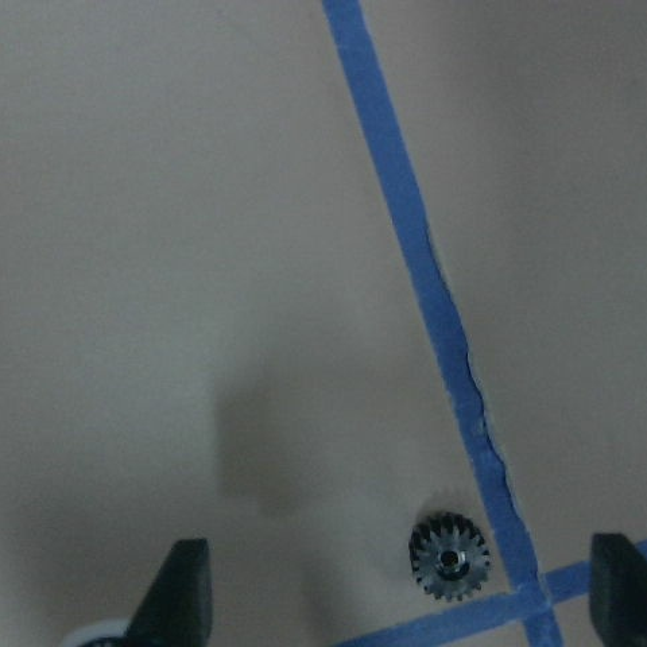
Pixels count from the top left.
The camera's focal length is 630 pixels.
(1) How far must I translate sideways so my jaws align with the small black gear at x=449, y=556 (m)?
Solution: 0.017 metres to the right
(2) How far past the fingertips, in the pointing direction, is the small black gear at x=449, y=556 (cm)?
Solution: 1.8 centimetres
